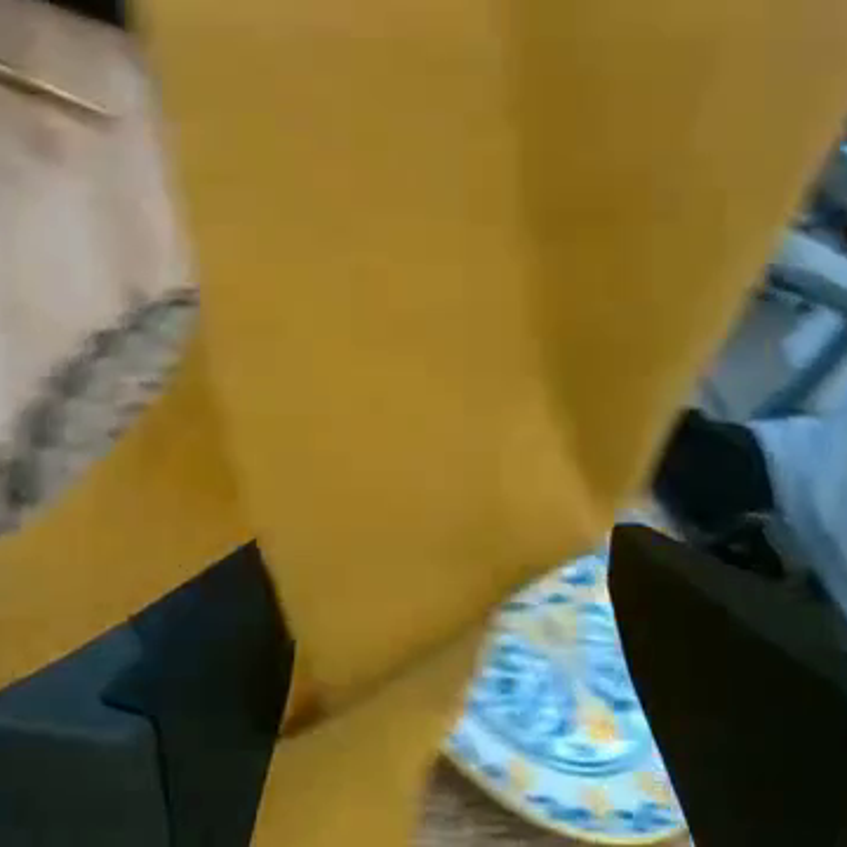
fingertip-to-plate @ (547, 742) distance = 215 mm.
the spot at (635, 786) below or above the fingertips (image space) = Below.
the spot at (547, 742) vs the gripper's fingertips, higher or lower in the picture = Lower.
